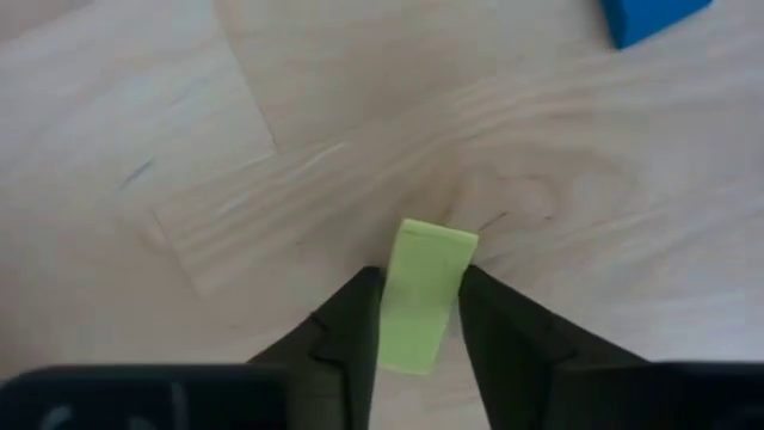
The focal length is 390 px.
**Question:** Grasp planning: width of the green eraser at (433, 249)?
**Answer:** 2cm.

